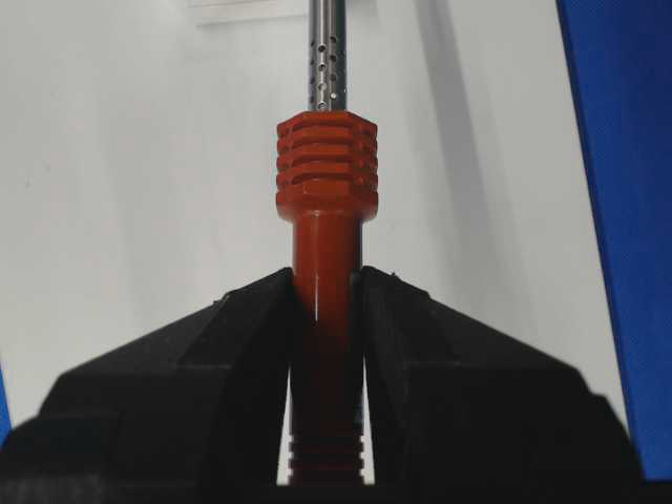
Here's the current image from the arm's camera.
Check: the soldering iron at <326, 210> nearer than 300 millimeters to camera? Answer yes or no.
yes

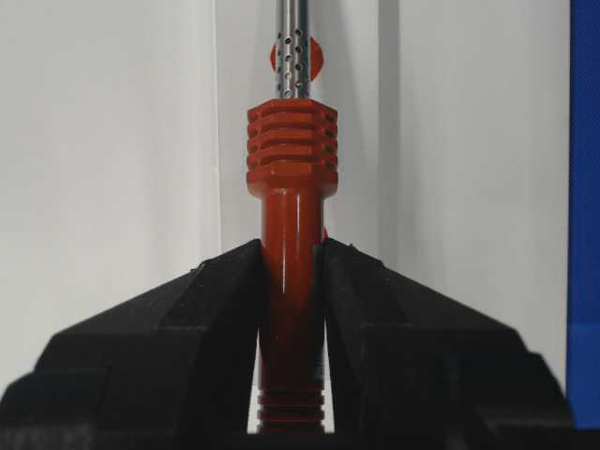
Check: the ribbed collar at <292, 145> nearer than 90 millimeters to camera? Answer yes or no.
no

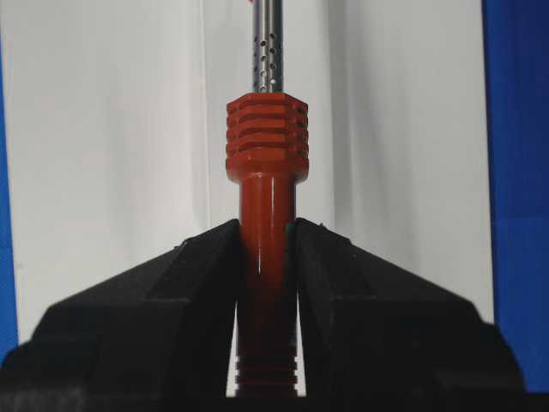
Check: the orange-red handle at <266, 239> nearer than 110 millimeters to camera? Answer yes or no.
no

